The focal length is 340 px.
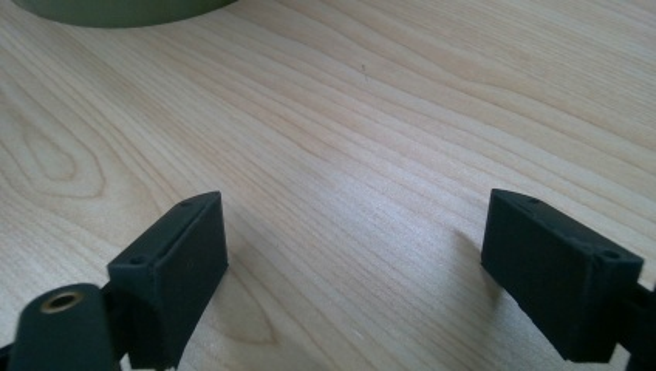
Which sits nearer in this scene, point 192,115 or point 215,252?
point 215,252

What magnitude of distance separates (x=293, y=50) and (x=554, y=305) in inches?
5.13

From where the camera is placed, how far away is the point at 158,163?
0.389 feet

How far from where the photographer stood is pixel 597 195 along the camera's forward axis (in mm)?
113

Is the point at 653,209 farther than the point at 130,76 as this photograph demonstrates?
No

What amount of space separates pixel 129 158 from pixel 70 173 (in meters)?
0.020

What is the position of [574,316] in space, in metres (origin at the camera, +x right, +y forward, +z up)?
(0.046, 0.062, -0.024)

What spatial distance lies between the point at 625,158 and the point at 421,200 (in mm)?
79

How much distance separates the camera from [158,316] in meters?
0.060

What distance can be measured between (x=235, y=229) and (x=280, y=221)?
14mm

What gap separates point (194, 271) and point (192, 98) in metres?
0.085

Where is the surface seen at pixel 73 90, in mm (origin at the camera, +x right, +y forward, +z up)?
(-103, 135, 39)

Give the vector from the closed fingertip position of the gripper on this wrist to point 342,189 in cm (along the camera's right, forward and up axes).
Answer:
(-0.4, 0.2, 0.7)

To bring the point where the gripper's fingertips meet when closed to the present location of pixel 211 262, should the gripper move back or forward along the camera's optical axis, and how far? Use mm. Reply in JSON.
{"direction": "back", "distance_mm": 32}

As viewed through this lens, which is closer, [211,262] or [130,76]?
[211,262]

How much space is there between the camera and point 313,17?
158 millimetres

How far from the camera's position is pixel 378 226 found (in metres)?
0.108

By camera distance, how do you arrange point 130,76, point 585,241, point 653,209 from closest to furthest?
point 585,241 → point 653,209 → point 130,76

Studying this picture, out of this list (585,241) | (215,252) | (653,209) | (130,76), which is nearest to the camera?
(585,241)

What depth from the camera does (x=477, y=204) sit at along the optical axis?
111 millimetres

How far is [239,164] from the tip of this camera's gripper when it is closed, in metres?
0.043

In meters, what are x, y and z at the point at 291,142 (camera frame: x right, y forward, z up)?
(-0.013, 0.123, 0.016)

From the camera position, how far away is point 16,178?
0.115 m

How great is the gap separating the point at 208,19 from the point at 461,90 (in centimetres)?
11.9

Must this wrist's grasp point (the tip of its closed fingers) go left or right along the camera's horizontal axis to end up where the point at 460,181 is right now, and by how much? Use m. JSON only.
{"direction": "right", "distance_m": 0.037}

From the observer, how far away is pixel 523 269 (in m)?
0.075

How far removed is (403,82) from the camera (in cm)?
13.8
